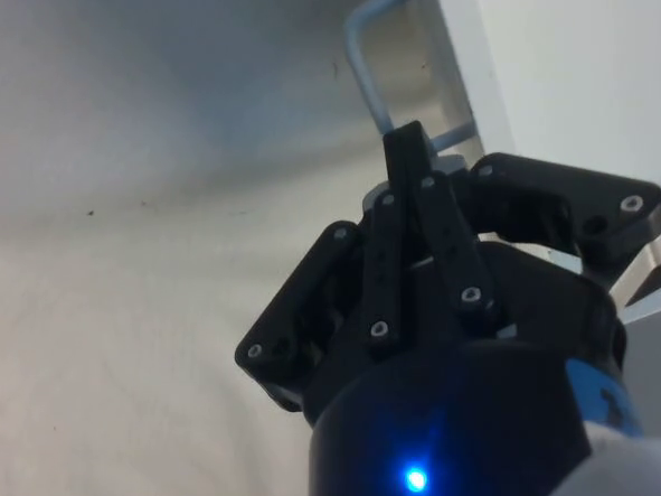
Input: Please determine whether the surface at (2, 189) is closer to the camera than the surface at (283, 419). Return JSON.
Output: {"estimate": true}
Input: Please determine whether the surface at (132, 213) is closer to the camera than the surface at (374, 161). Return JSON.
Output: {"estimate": true}
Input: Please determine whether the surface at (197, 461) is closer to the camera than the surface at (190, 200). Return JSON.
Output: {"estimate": false}
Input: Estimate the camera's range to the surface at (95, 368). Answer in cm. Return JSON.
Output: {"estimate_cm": 50.2}
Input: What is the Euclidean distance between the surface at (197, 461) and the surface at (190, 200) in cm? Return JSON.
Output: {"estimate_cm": 25.4}
